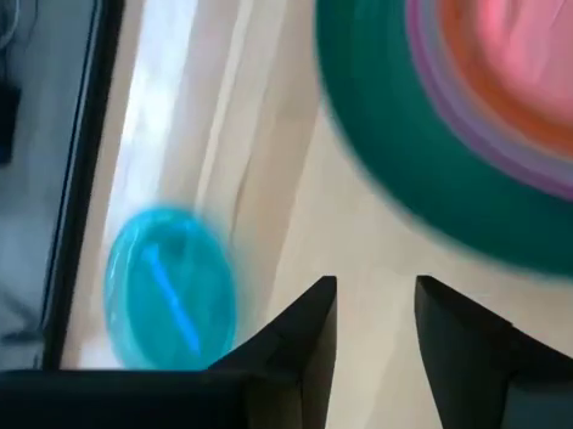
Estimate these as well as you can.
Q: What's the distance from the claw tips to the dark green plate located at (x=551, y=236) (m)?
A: Around 0.117 m, I'd say.
